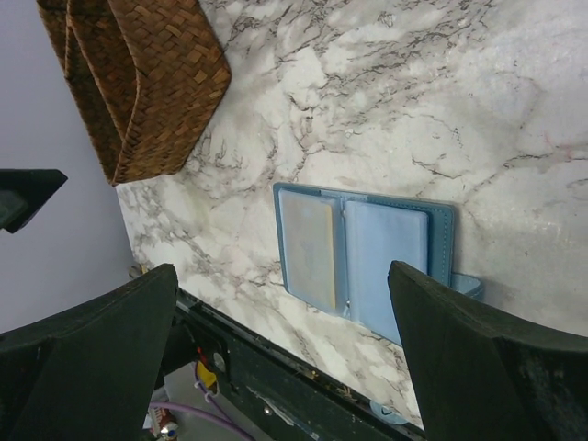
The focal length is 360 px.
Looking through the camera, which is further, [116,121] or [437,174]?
[116,121]

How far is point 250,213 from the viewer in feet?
1.159

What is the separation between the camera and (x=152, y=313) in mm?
119

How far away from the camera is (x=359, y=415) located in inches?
12.65

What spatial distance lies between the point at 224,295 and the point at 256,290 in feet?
0.269

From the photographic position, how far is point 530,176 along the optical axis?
16.7cm

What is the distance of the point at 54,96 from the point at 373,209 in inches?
26.08

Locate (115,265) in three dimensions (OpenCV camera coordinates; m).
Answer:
(-0.375, 0.090, 0.742)

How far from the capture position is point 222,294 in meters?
0.453

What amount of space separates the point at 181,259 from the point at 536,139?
0.466 meters

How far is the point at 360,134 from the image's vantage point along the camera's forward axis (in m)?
0.232

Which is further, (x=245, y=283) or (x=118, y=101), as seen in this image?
(x=245, y=283)

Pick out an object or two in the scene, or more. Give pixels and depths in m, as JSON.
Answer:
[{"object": "pale card", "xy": [310, 248], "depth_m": 0.284}]

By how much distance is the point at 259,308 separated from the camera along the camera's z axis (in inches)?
15.46

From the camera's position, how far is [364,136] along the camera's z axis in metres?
0.230

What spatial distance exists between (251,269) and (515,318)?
315mm

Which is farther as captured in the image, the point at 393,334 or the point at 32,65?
the point at 32,65

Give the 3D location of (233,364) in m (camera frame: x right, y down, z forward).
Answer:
(-0.085, 0.192, 0.487)
